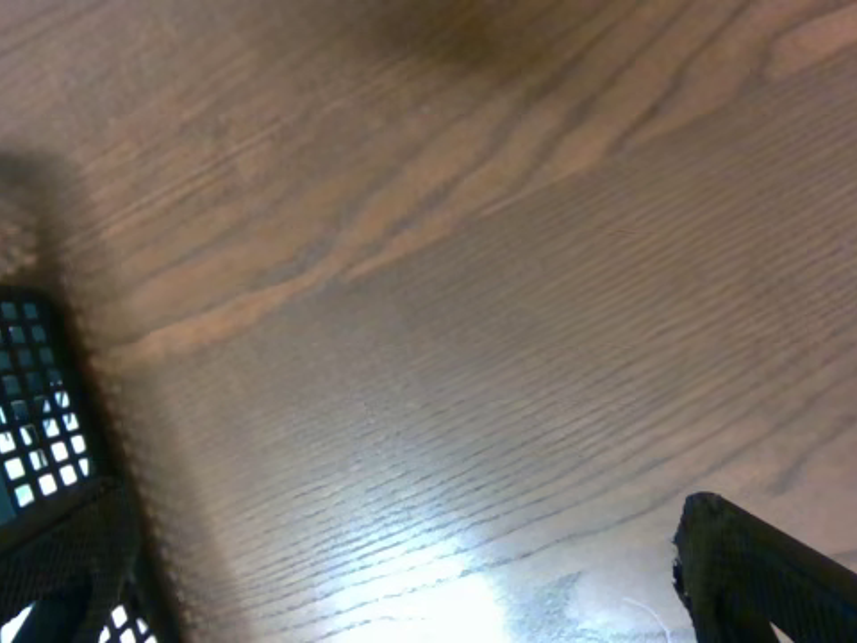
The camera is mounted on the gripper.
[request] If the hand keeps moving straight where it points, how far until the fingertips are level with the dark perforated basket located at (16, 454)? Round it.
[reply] 5 in in the pointing direction.
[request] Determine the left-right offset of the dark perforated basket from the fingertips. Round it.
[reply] 7 in to the left or so.
